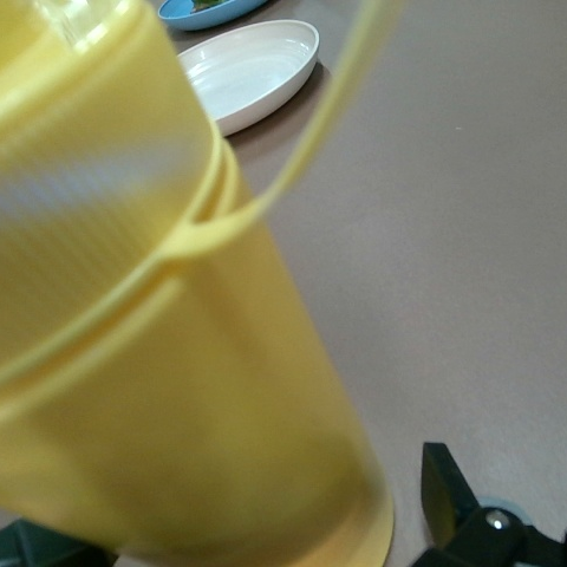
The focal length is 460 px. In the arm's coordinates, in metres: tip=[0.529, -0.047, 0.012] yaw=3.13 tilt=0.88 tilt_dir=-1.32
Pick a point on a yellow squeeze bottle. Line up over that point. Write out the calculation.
Yellow squeeze bottle: at (119, 307)
Going straight down, the gripper lands at: (291, 451)
Gap right in the picture ≈ 0.010 m (measured in the arm's xy plane; from this camera angle, the point appears left of the landing spot)
Gap up in the picture ≈ -0.018 m (measured in the arm's xy plane; from this camera angle, the point appears above the landing spot)
Picture right, in the arm's axes = (cos(yaw), sin(yaw)) = (cos(3.13), sin(3.13)) = (-1.000, 0.012)
Picture up, in the arm's axes = (-sin(yaw), cos(yaw)) = (-0.012, -1.000)
Move = gap right × picture right + gap up × picture up = 0.010 × (-1.000, 0.012) + (-0.018) × (-0.012, -1.000) = (-0.010, 0.018) m
Target = tip + move = (0.529, -0.047) + (-0.010, 0.018) = (0.519, -0.029) m
Length of the move = √((-0.010)² + 0.018²) = 0.021 m
Lined up before moving (within 0.02 m)? 0.021 ≥ 0.02, so no
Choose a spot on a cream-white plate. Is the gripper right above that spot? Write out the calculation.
Cream-white plate: at (251, 71)
Going straight down, the gripper lands at: (291, 451)
Gap right in the picture ≈ -0.057 m
Gap up in the picture ≈ 0.384 m
Picture right, in the arm's axes = (cos(yaw), sin(yaw)) = (cos(3.13), sin(3.13)) = (-1.000, 0.012)
Picture up, in the arm's axes = (-sin(yaw), cos(yaw)) = (-0.012, -1.000)
Move = gap right × picture right + gap up × picture up = -0.057 × (-1.000, 0.012) + 0.384 × (-0.012, -1.000) = (0.052, -0.385) m
Target = tip + move = (0.529, -0.047) + (0.052, -0.385) = (0.581, -0.432) m
Length of the move = √(0.052² + (-0.385)²) = 0.388 m
Lined up (within 0.02 m)? 0.388 ≥ 0.02, so no
